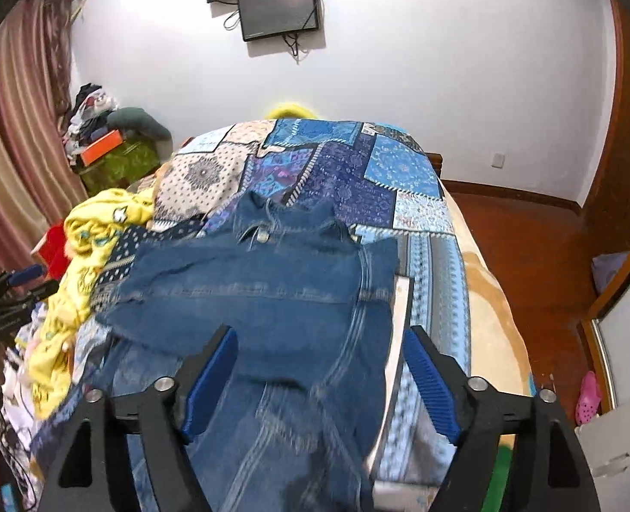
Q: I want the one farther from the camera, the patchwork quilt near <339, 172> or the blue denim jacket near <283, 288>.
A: The patchwork quilt.
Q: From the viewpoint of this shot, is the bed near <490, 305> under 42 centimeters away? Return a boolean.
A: True
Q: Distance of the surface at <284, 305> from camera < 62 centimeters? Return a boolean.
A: True
